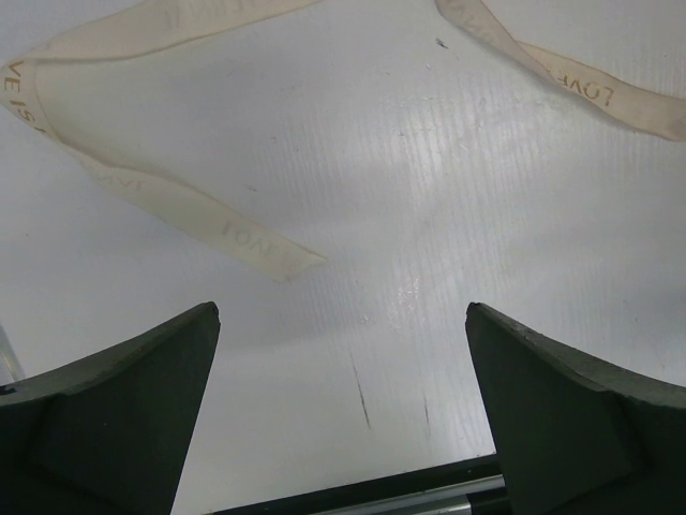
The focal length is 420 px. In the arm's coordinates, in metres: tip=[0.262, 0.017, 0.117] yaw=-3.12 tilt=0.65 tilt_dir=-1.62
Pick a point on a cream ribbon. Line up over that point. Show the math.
Cream ribbon: at (649, 112)
Where the gripper would land: (333, 251)
Gap right in the picture ≈ 0.180 m
Gap up in the picture ≈ 0.080 m
Picture right, in the arm's axes = (cos(yaw), sin(yaw)) = (cos(-3.12), sin(-3.12)) = (-1.000, -0.022)
Picture up, in the arm's axes = (-sin(yaw), cos(yaw)) = (0.022, -1.000)
Move = gap right × picture right + gap up × picture up = 0.180 × (-1.000, -0.022) + 0.080 × (0.022, -1.000) = (-0.178, -0.084) m
Target = tip + move = (0.262, 0.017) + (-0.178, -0.084) = (0.084, -0.067) m
Distance to move = √((-0.178)² + (-0.084)²) = 0.197 m
Lined up before the move (within 0.02 m)? 0.197 ≥ 0.02, so no
